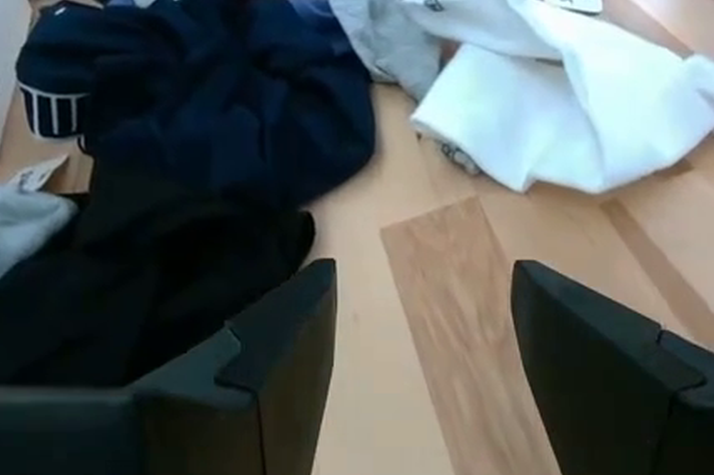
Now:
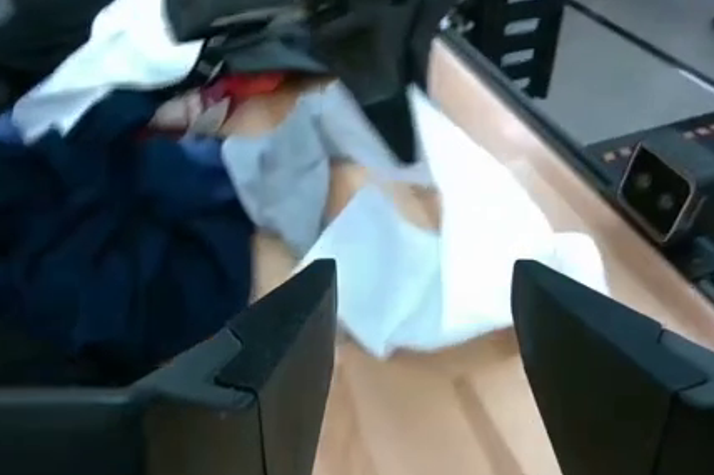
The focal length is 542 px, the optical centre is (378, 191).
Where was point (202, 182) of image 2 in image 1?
[314, 32]
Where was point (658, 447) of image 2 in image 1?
on the gripper
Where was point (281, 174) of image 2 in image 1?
[392, 20]
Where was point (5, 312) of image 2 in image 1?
[150, 162]
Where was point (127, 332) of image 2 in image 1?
[261, 173]
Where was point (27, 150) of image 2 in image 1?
[146, 14]
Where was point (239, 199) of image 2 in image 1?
[353, 47]
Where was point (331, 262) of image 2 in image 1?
on the gripper
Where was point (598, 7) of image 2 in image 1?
out of view
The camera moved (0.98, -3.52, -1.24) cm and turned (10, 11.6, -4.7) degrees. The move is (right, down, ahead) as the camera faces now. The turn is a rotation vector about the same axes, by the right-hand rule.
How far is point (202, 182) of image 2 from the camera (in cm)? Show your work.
In image 1: (314, 32)
Lens distortion: small
Without the rotation = (314, 32) rotated by (-10, -11.6, 4.7) degrees = (213, 117)
Shift in y = 117 − 182 = -65 px
Pixels from centre = 117 − 191 = -74 px
Depth = (focal length × move down − pixels from centre × move ahead) ÷ shift = (542 × (-3.52) − (-74) × (-1.24)) ÷ (-65) = (-1907.84 − 91.76) ÷ (-65) = -1999.6 ÷ (-65) = 30.8 cm
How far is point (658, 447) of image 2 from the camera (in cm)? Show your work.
In image 1: it moves with the camera, so can't triangulate
Depth by eye ≈ 6.0 cm
